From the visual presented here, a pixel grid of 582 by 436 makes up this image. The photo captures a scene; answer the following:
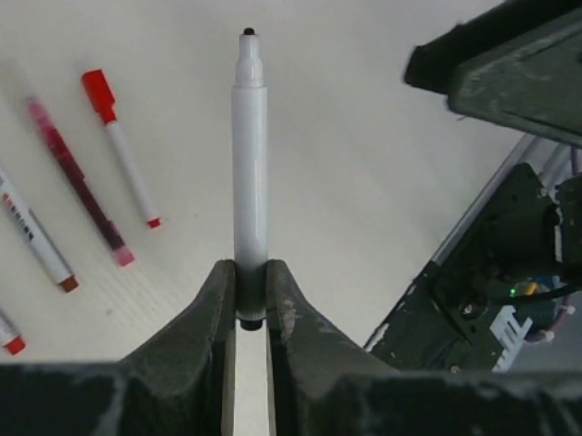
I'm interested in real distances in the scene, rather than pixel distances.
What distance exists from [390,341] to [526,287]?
0.553ft

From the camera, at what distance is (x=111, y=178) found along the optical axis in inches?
12.34

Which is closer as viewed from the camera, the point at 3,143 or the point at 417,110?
the point at 3,143

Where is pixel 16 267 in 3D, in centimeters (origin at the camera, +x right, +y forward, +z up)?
(-15.6, 27.7, -2.8)

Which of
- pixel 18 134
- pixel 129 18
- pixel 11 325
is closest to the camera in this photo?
pixel 11 325

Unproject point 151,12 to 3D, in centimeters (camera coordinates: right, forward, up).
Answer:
(-9.8, 34.6, 14.5)

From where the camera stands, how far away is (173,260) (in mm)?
327

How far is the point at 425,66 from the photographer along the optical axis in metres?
0.188

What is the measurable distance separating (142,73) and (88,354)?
0.185 meters

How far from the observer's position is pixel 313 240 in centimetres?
38.8

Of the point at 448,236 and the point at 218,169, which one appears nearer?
the point at 218,169

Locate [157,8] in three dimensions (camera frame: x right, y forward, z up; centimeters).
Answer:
(-9.4, 34.9, 14.9)

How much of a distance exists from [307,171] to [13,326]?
0.228 metres

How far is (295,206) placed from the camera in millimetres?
384

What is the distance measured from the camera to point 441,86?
7.51 inches

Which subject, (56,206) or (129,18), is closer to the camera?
(56,206)

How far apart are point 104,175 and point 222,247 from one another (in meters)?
0.091

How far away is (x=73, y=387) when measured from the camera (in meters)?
0.033

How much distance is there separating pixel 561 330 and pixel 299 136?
1.134 feet

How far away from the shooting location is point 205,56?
0.363 m

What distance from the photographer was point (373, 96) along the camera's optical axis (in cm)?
44.6

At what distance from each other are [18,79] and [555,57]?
28.3cm

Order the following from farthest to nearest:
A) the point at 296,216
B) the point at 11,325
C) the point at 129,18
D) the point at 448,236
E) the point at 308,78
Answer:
the point at 448,236 → the point at 308,78 → the point at 296,216 → the point at 129,18 → the point at 11,325
